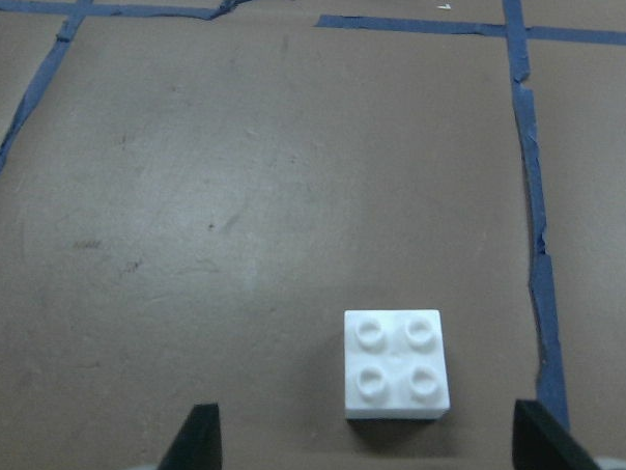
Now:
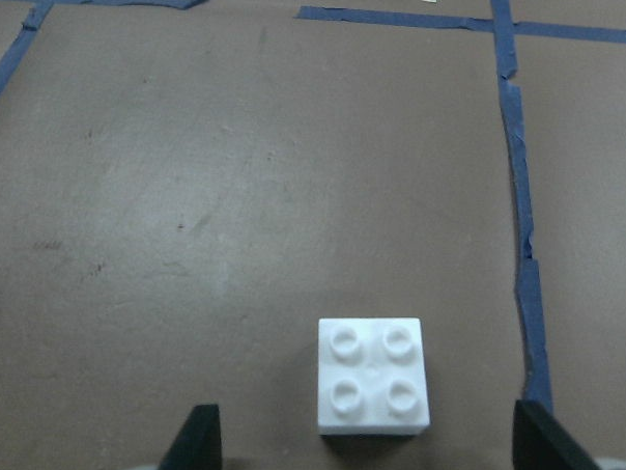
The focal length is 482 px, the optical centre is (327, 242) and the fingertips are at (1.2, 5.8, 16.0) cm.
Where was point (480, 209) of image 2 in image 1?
[495, 207]
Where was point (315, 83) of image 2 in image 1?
[335, 89]
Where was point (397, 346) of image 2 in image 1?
[418, 335]
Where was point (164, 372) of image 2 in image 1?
[199, 362]
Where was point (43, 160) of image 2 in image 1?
[80, 165]
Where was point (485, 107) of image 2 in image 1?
[499, 109]
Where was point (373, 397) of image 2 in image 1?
[397, 383]
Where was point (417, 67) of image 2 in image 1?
[432, 72]
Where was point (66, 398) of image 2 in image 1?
[109, 386]
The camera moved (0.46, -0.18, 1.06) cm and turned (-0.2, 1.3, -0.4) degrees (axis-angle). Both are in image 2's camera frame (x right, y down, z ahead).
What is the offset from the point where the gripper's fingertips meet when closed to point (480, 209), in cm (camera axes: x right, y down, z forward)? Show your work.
In image 1: (495, 207)
Lens distortion: small
With the camera's turn undone = (495, 207) rotated by (0.2, -1.3, 0.4) degrees = (483, 207)
Parallax in x = 483 - 480 = 3 px, too small to triangulate
Depth by eye ≈ 19.3 cm
Right of the camera = (x - centre x) × depth / focal length = (480 - 327) × 19.3 / 482 = 6.1 cm
Down from the camera = (y - centre y) × depth / focal length = (209 - 242) × 19.3 / 482 = -1.3 cm
Offset = (right, down, depth) - fingertips = (6.1, -1.3, 19.3) - (1.2, 5.8, 16.0) = (4.9, -7.1, 3.3) cm
Between the fingers? no
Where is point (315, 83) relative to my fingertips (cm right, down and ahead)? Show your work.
In image 1: (335, 89)
Lens distortion: small
With the camera's turn undone = (335, 89) rotated by (0.2, -1.3, 0.4) degrees = (325, 87)
Parallax in x = 325 - 315 = 10 px
Pixels from centre = 325 - 327 = -2 px
Depth = (focal length × move right - pixels from centre × move ahead) / parallax = (482 × 0.46 - (-2) × 1.06) / 10 = (221.72 - (-2.12)) / 10 = 223.84 / 10 = 22.4 cm
Right of the camera = (x - centre x) × depth / focal length = (315 - 327) × 22.4 / 482 = -0.6 cm
Down from the camera = (y - centre y) × depth / focal length = (83 - 242) × 22.4 / 482 = -7.4 cm
Offset = (right, down, depth) - fingertips = (-0.6, -7.4, 22.4) - (1.2, 5.8, 16.0) = (-1.8, -13.2, 6.4) cm
Between the fingers? no
